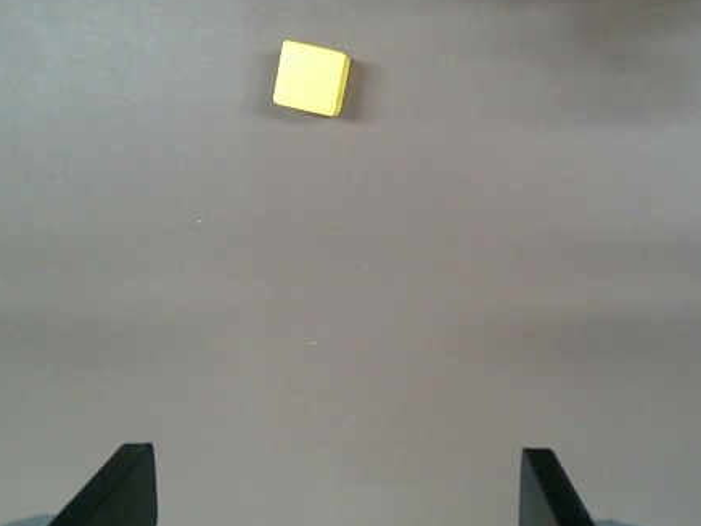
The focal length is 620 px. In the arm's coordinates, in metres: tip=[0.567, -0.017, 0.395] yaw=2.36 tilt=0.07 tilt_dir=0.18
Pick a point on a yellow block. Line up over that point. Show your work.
Yellow block: at (311, 73)
Going straight down, the gripper lands at: (386, 227)
Offset right in the image ≈ -0.055 m
Offset up in the image ≈ 0.130 m
Image right, in the arm's axes = (cos(yaw), sin(yaw)) = (cos(2.36), sin(2.36)) = (-0.710, 0.704)
Image up, in the arm's axes = (-sin(yaw), cos(yaw)) = (-0.704, -0.710)
Move = offset right × image right + offset up × image up = -0.055 × (-0.710, 0.704) + 0.130 × (-0.704, -0.710) = (-0.052, -0.131) m
New position = tip + move = (0.567, -0.017) + (-0.052, -0.131) = (0.515, -0.148) m
Length of the move = √((-0.052)² + (-0.131)²) = 0.141 m
Lined up before the move (within 0.02 m)? 0.141 ≥ 0.02, so no
